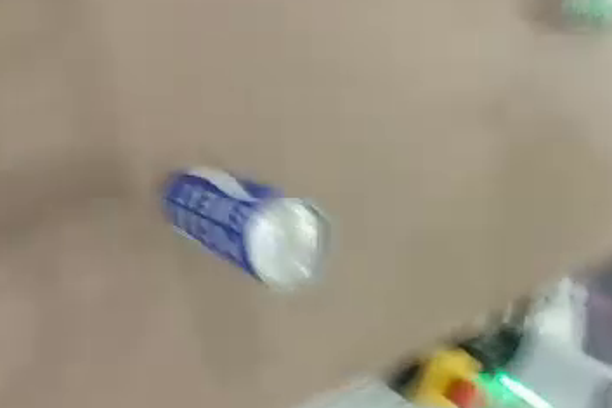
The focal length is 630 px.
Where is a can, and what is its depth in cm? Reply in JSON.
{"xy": [271, 233], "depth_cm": 33.5}
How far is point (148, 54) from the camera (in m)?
0.399
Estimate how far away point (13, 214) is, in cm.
38.3
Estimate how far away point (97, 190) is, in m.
0.409
